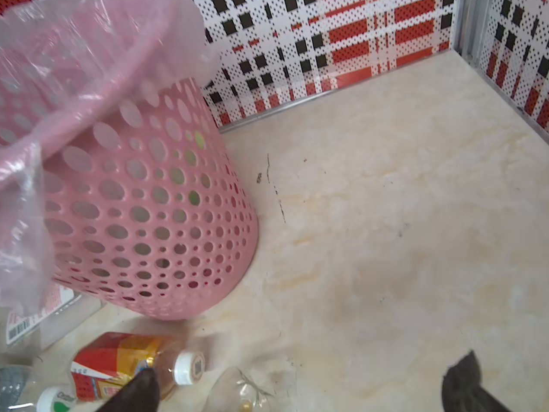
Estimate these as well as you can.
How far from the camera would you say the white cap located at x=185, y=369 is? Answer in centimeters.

Approximately 29.6 cm.

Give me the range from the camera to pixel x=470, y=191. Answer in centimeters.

Approximately 35.2 cm.

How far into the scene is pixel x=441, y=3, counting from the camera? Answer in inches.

Approximately 19.2 in.

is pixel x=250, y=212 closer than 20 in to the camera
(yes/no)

Yes.

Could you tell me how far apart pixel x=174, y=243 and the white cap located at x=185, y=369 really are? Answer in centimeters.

Approximately 12.6 cm.

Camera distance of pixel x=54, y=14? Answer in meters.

Approximately 0.324 m.

